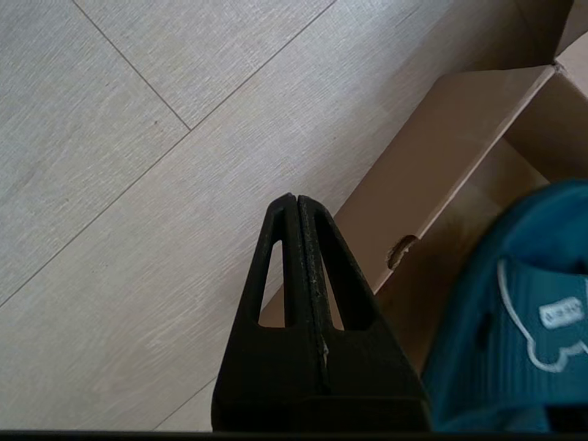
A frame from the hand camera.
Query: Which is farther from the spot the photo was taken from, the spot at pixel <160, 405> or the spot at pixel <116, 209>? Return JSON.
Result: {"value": "spot at pixel <160, 405>"}
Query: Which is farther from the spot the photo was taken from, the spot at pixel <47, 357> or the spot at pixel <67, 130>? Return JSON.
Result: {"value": "spot at pixel <47, 357>"}
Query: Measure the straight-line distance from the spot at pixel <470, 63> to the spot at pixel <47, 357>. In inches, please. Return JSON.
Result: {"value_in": 20.9}
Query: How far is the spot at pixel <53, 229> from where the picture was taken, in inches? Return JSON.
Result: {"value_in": 14.3}
